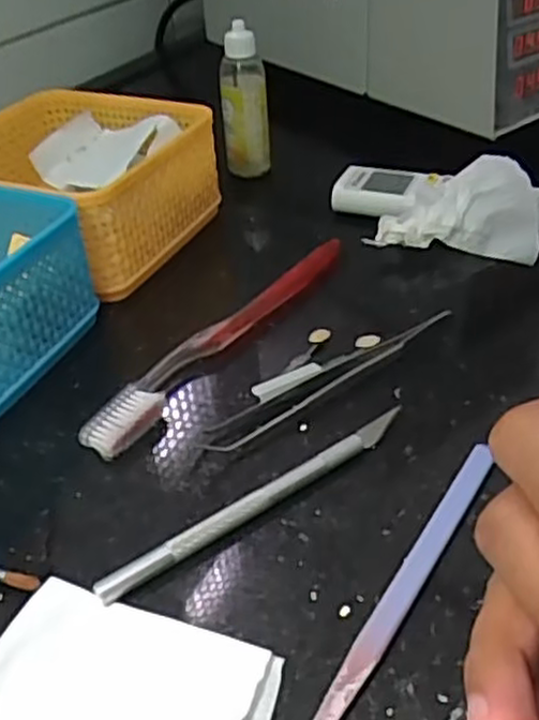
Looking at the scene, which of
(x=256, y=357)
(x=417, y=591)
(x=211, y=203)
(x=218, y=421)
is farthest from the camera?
(x=211, y=203)

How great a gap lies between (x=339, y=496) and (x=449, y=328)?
4.61 inches

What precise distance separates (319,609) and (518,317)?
197mm

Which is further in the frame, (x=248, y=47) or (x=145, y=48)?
(x=145, y=48)

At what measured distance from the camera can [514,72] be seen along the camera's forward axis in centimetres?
53.4

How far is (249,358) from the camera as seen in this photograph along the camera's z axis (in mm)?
368

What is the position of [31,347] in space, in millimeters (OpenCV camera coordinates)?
(-107, -6, 354)

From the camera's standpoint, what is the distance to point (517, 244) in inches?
17.50

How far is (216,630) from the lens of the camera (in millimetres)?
252

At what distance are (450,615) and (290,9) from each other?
1.851ft

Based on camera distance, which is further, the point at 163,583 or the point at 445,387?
the point at 445,387

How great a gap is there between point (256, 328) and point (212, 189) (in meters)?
0.128

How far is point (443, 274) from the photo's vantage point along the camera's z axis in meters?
0.435

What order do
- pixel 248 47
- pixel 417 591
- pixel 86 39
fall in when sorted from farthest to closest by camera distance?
1. pixel 86 39
2. pixel 248 47
3. pixel 417 591

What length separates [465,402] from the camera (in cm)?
33.4

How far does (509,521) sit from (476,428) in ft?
0.475

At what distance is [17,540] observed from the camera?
0.290m

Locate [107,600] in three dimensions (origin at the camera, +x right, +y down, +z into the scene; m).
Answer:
(-0.054, 0.080, 0.263)

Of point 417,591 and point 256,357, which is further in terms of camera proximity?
point 256,357

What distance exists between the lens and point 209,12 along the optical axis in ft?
2.411

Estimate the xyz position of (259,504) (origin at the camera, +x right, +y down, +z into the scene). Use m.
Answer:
(-0.003, 0.053, 0.289)

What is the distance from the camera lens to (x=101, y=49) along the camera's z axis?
822mm

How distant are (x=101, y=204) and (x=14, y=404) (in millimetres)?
105
